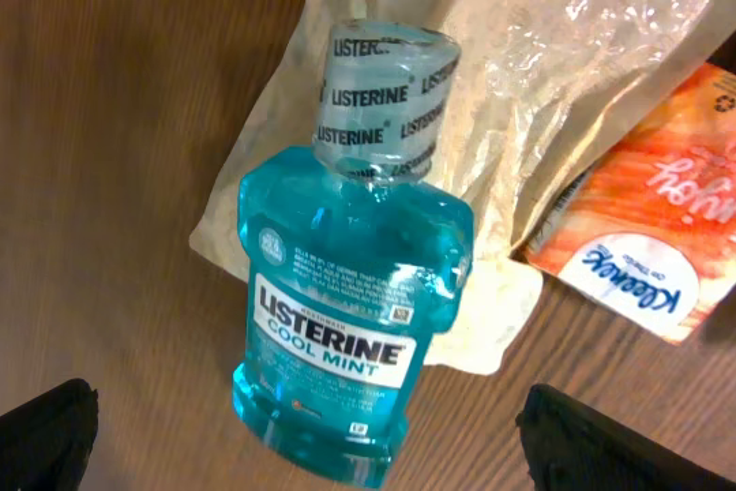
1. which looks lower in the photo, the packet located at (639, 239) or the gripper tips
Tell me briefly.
The gripper tips are lower in the photo.
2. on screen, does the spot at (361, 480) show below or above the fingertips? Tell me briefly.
The spot at (361, 480) appears below the fingertips in the picture.
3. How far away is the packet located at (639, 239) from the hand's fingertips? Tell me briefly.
About 11.8 centimeters.
